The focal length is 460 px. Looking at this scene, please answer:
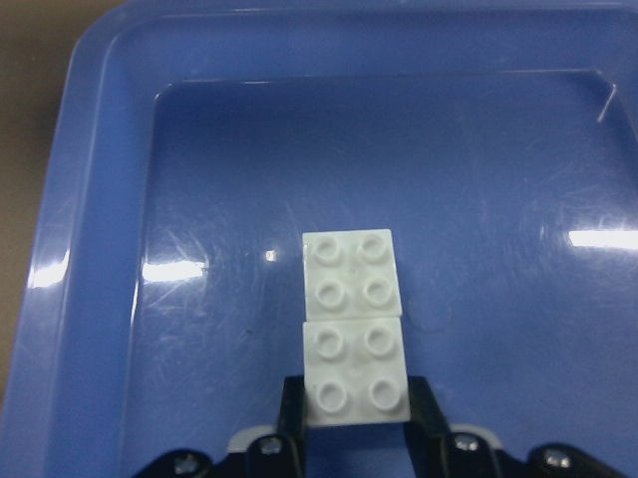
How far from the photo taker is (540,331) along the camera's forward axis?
17.2 cm

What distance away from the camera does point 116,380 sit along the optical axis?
0.525ft

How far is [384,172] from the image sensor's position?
0.20m

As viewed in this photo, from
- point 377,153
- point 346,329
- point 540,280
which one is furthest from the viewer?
point 377,153

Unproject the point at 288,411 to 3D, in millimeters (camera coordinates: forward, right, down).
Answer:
(133, -9, 50)

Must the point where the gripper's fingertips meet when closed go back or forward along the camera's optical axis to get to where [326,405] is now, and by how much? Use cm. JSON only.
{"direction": "back", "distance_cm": 1.8}

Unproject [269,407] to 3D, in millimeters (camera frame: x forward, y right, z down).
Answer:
(160, -18, 58)

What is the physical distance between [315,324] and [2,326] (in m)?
0.12

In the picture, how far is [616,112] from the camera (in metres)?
0.21

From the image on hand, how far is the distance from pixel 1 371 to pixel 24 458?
5.0 cm

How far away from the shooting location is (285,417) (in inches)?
5.13

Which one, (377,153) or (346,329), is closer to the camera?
(346,329)

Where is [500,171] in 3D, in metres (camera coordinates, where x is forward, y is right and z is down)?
(0.200, 0.078, -0.029)

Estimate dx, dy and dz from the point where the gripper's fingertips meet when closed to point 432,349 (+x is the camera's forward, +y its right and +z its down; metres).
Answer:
(0.009, 0.029, -0.017)

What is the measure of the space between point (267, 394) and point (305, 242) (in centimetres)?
5.5

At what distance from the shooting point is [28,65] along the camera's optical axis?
0.22 meters

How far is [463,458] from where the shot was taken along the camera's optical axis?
4.21 inches

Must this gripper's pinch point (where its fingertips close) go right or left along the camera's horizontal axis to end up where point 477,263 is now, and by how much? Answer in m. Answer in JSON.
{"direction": "right", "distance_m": 0.050}

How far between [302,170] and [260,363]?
0.08 meters

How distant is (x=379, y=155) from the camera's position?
0.20 metres

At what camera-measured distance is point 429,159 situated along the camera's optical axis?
0.663 feet

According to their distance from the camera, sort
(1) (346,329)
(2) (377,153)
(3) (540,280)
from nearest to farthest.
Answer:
(1) (346,329) < (3) (540,280) < (2) (377,153)

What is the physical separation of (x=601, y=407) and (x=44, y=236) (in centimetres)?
20.0

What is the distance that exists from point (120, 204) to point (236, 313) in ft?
0.21

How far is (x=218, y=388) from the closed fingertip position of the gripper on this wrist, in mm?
48

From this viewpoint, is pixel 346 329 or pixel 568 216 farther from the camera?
pixel 568 216
